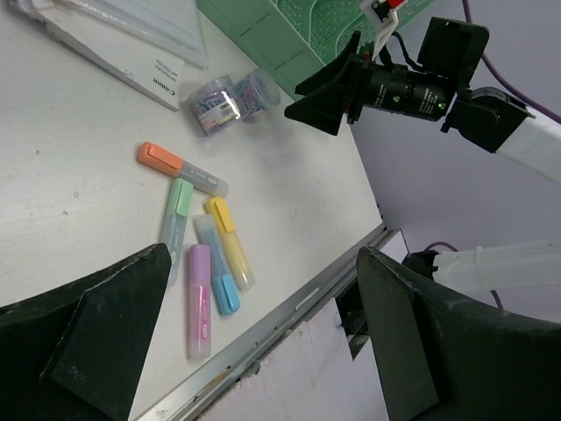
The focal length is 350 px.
### hey which is further back, pixel 416,349 or pixel 291,330
Pixel 291,330.

### Compute the norm of the vector from pixel 256,318 to pixel 343,142.
0.469 metres.

### farther from camera: pixel 132,262 than pixel 343,142? Write 1 for yes and 0 for no.
0

### dist pixel 132,262 to pixel 416,349?
0.092 metres.

